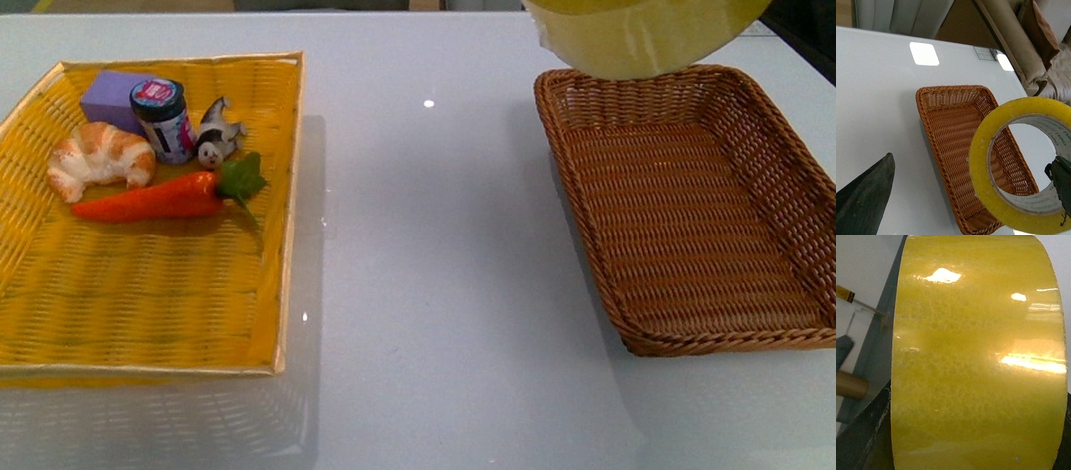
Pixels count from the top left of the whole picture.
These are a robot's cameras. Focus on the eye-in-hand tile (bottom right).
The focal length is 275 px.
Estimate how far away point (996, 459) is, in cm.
7.5
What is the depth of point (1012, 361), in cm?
7.2
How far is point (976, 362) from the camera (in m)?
0.07
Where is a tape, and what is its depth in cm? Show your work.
Location: (978, 357)
Edge pixels: (892, 357), (1065, 357)
Apparent size = 1065 − 892 = 173 px
Actual size ≈ 4.6 cm
Distance from the camera = focal length × actual size / apparent size = 275 × 4.6 / 173 = 7.3 cm
